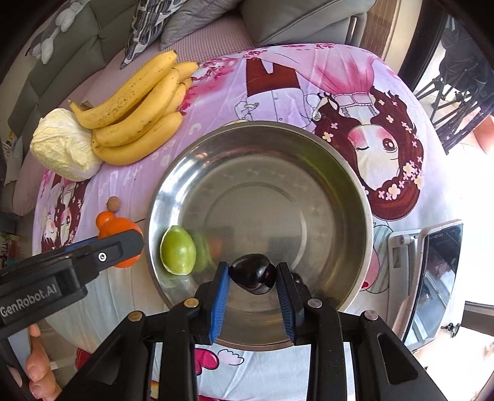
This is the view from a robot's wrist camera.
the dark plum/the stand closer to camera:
dark plum
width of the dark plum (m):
0.03
